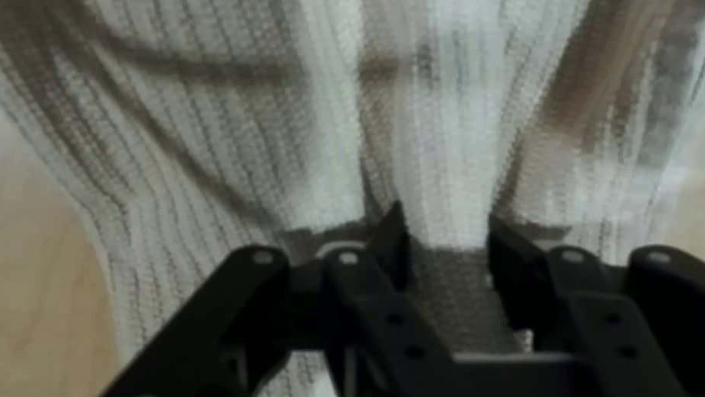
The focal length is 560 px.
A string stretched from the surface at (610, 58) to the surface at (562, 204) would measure 4 cm.
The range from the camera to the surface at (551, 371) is 9 cm.
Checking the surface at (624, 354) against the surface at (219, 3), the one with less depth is the surface at (624, 354).
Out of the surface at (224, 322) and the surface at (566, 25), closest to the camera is the surface at (224, 322).
